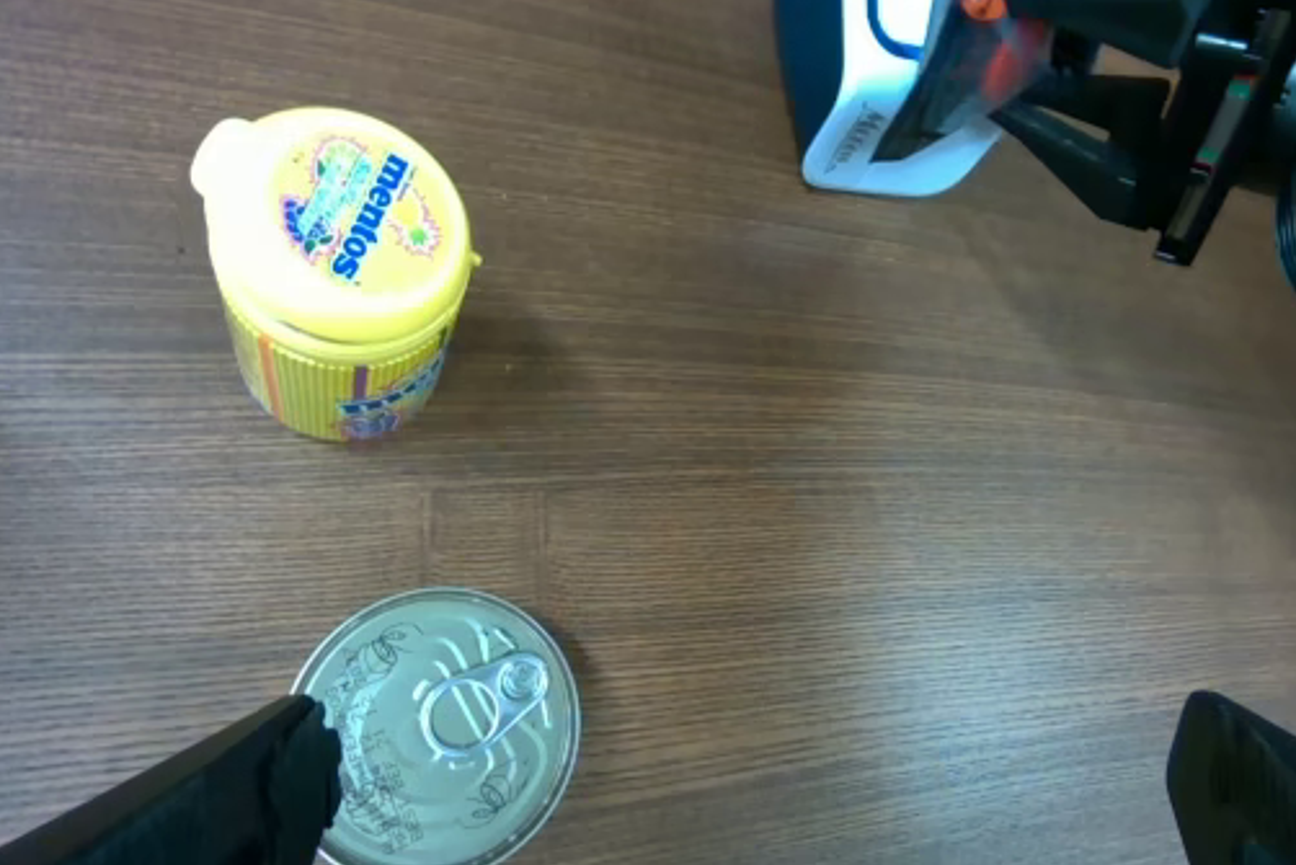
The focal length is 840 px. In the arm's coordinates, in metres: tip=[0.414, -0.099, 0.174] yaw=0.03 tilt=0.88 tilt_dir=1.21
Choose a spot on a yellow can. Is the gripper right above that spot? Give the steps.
Yellow can: at (344, 259)
Where the gripper would land: (513, 731)
Error right in the picture ≈ -0.058 m
Error up in the picture ≈ 0.095 m
Picture right, in the arm's axes = (cos(yaw), sin(yaw)) = (cos(0.03), sin(0.03)) = (1.000, 0.030)
Picture up, in the arm's axes = (-sin(yaw), cos(yaw)) = (-0.030, 1.000)
Move = error right × picture right + error up × picture up = -0.058 × (1.000, 0.030) + 0.095 × (-0.030, 1.000) = (-0.061, 0.093) m
Target = tip + move = (0.414, -0.099) + (-0.061, 0.093) = (0.353, -0.006) m
Distance to move = √((-0.061)² + 0.093²) = 0.111 m
Lined up (within 0.02 m)? 0.111 ≥ 0.02, so no
